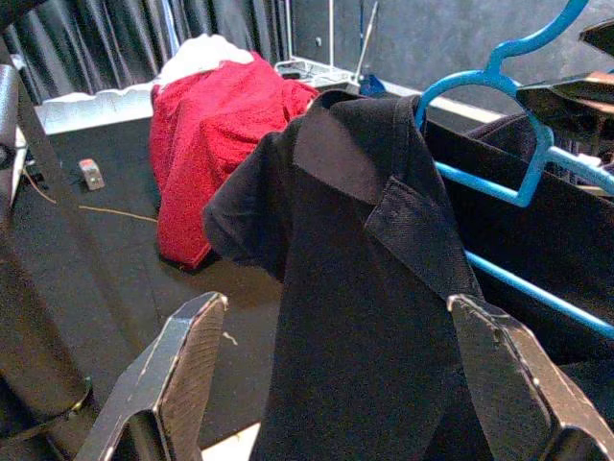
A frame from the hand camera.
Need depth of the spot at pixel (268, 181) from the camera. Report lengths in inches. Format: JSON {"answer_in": 14.0}
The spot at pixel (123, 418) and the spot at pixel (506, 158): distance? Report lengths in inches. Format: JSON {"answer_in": 9.3}
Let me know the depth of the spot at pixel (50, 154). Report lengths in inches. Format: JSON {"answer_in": 17.6}
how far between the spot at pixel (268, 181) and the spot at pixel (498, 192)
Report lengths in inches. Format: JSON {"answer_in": 7.7}
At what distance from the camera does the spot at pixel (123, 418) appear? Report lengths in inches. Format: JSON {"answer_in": 2.6}
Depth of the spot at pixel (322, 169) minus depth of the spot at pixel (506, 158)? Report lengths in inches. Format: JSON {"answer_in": 1.5}
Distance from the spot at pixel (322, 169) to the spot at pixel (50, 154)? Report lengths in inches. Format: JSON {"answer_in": 14.0}
